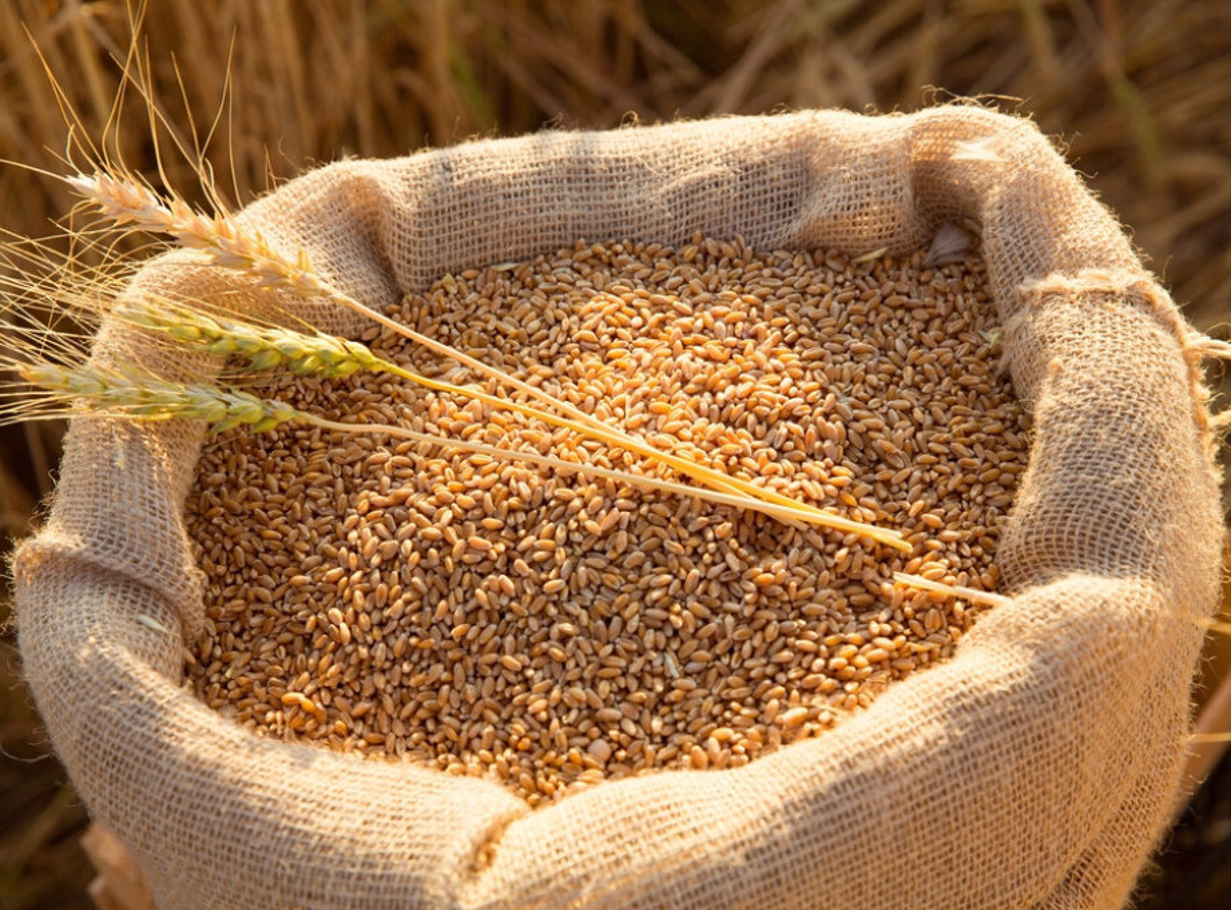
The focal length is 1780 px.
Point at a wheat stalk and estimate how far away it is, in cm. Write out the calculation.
Position in the image: (273, 414)
Endpoints: (11, 366), (791, 511)
Size in pixels = sqrt((791 - 11)^2 + (511 - 366)^2) = 793 px
Physical size: about 23.0 cm
Distance from the camera = focal length * physical size / size in pixels = 1780 * 23.0 / 793 = 51.6 cm
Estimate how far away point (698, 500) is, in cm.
53.3
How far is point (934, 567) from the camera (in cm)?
52.4
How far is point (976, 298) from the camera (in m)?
0.583
